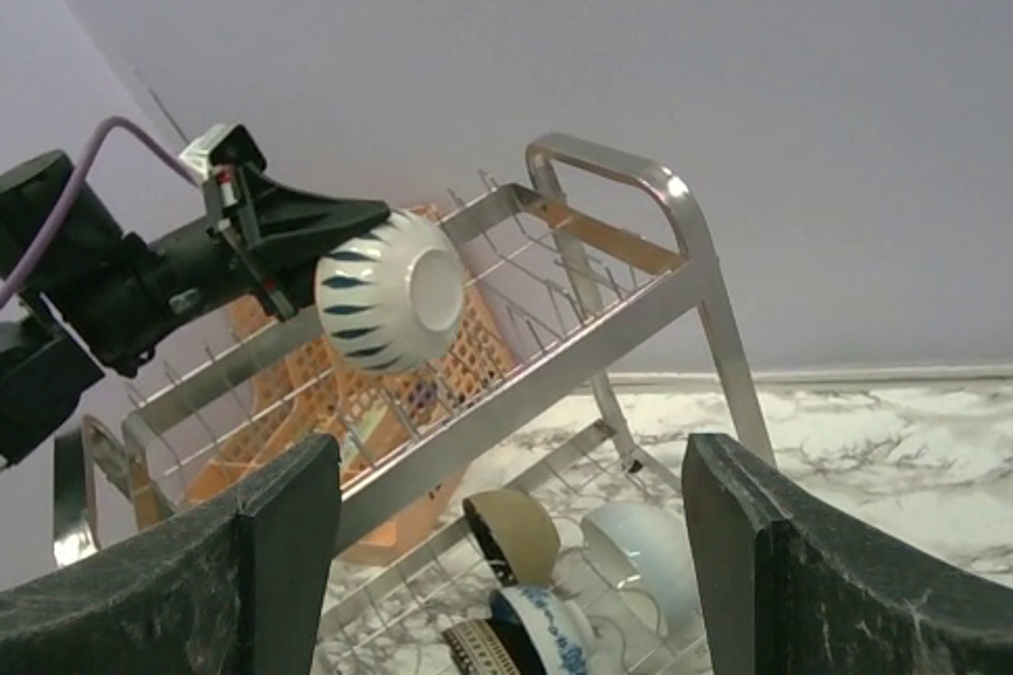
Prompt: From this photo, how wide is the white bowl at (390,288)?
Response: 9.4 centimetres.

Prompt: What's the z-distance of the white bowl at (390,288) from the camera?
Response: 49.8 centimetres.

